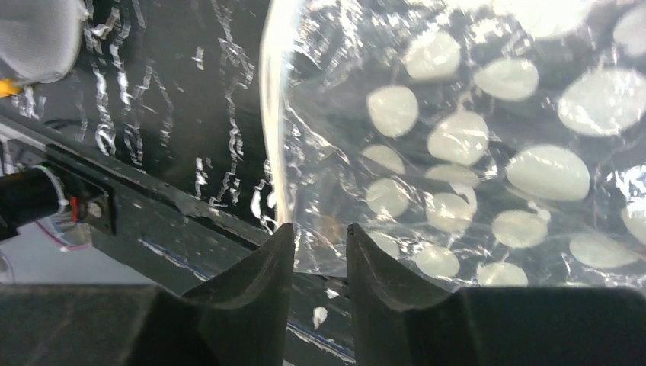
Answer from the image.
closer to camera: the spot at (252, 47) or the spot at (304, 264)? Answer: The spot at (252, 47).
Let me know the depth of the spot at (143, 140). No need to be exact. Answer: 33 cm.
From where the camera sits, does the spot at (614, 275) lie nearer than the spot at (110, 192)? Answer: Yes.
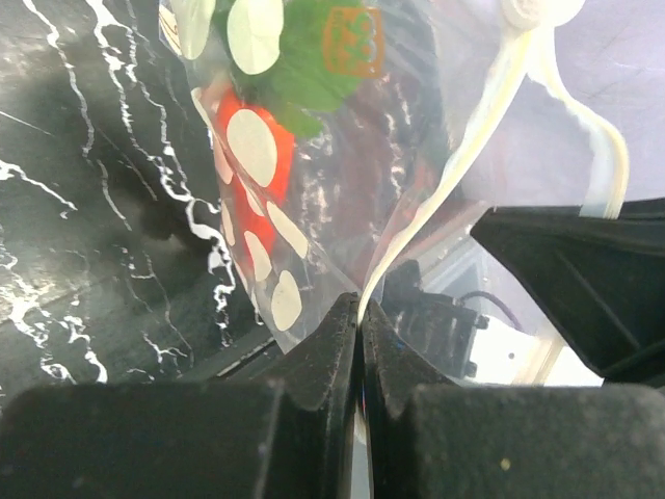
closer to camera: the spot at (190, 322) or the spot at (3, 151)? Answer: The spot at (3, 151).
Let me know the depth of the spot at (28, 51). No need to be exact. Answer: 29 cm.
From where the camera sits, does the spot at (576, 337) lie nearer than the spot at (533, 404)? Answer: No.
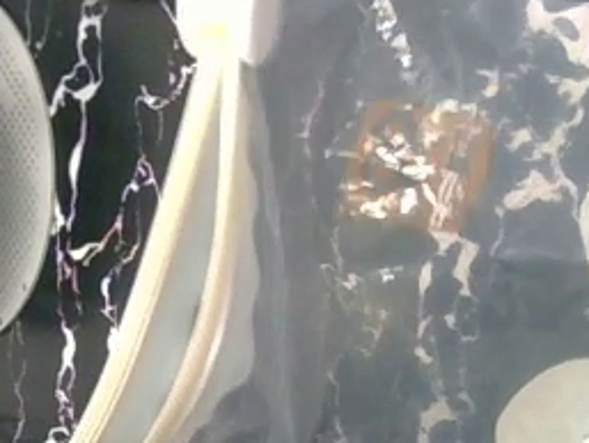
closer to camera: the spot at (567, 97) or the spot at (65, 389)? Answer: The spot at (567, 97).
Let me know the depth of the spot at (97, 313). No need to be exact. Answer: 47 cm.
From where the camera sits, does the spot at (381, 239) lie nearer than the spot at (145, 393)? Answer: No.
